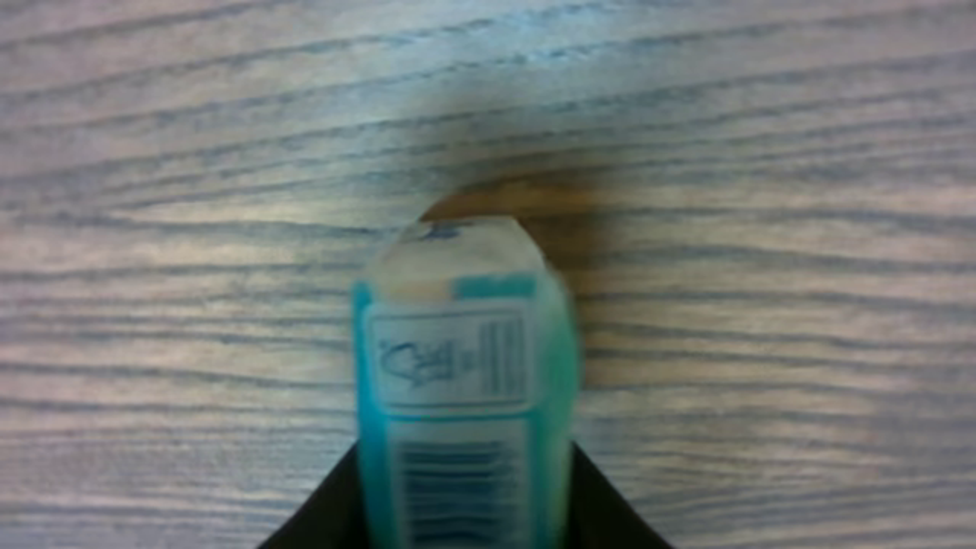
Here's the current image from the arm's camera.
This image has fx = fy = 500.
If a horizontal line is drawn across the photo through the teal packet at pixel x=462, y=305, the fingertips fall below it.
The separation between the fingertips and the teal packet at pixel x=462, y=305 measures 4.4 cm.
